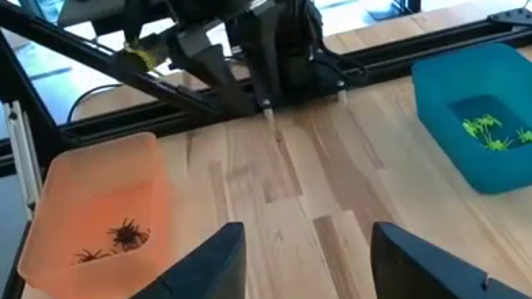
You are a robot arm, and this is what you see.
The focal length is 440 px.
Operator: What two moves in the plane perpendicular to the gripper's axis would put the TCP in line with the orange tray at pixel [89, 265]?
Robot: 178 mm to the left, then 167 mm down
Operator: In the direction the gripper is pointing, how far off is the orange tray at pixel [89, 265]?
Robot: 239 mm
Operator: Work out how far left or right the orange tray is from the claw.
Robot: 178 mm to the left
